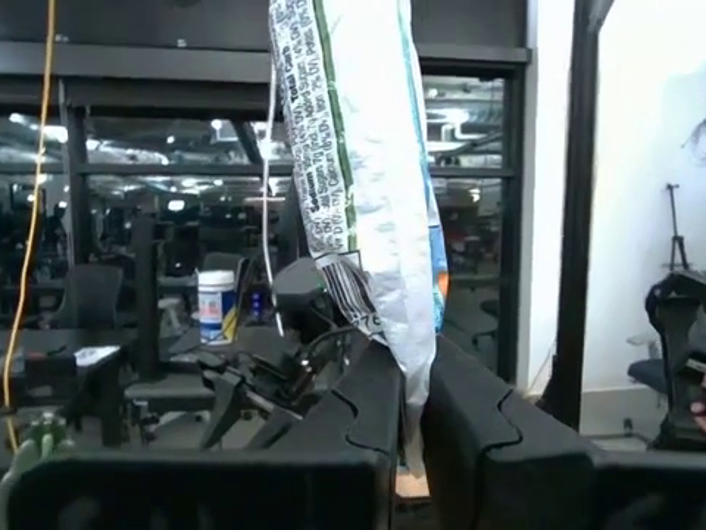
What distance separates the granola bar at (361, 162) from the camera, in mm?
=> 87
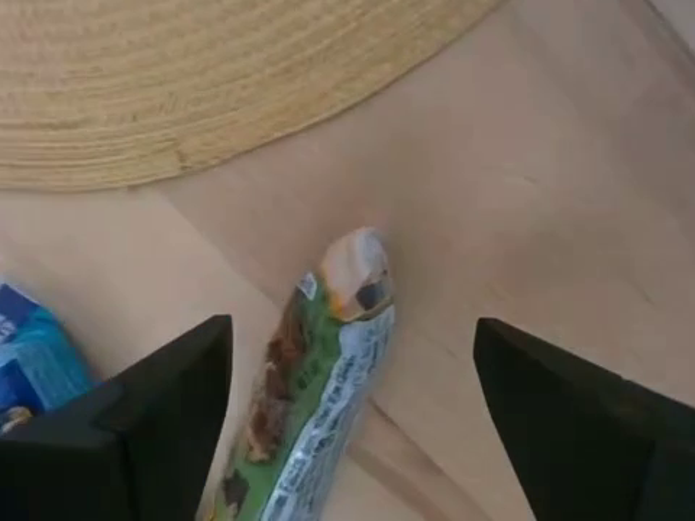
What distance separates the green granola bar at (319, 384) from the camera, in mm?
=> 108
